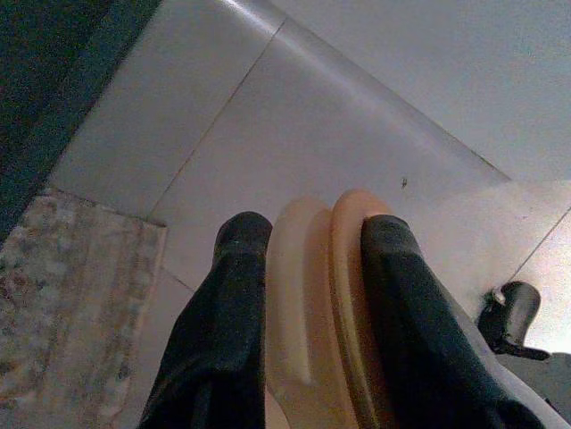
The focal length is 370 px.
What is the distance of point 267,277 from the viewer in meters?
0.073

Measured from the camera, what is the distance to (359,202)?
102 mm

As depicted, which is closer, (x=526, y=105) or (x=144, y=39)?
(x=526, y=105)

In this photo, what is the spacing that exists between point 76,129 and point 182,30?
9.56 inches

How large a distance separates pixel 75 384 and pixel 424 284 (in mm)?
740

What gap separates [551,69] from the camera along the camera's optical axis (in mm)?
351

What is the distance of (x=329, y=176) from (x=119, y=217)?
0.362 metres

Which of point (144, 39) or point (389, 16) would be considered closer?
point (389, 16)

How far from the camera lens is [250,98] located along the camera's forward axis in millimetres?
625

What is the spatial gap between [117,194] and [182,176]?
0.382 feet

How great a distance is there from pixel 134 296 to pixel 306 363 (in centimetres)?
62.4

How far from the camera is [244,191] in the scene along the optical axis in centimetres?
63.3

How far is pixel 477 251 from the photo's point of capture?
621mm

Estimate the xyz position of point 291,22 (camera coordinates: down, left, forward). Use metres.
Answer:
(-0.324, -0.005, 0.614)

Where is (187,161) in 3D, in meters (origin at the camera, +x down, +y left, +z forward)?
(-0.091, 0.174, 0.629)

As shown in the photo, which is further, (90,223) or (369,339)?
(90,223)

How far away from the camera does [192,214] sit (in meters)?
0.629

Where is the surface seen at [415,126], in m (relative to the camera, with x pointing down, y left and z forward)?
(-0.146, -0.212, 0.607)

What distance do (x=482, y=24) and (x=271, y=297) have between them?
395 mm

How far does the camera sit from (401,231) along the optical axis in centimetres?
8.4

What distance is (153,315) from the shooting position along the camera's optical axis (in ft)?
2.038

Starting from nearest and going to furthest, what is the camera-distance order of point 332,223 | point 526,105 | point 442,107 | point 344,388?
point 344,388, point 332,223, point 526,105, point 442,107

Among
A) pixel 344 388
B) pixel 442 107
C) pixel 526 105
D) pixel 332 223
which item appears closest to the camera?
pixel 344 388
